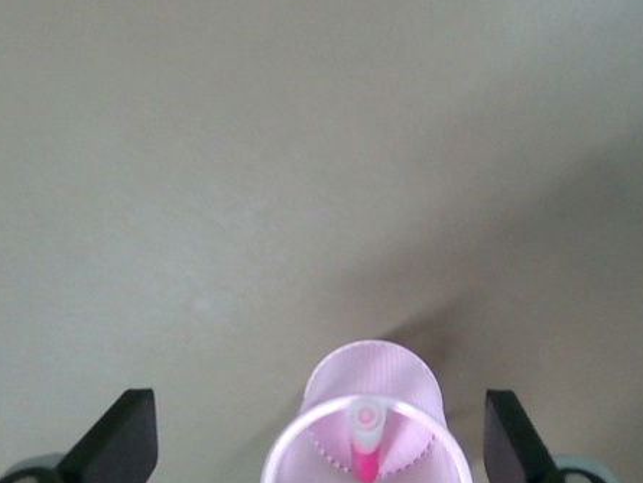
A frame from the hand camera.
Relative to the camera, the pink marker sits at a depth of 24.9 centimeters.
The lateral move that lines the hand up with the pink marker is 1.5 centimeters right.
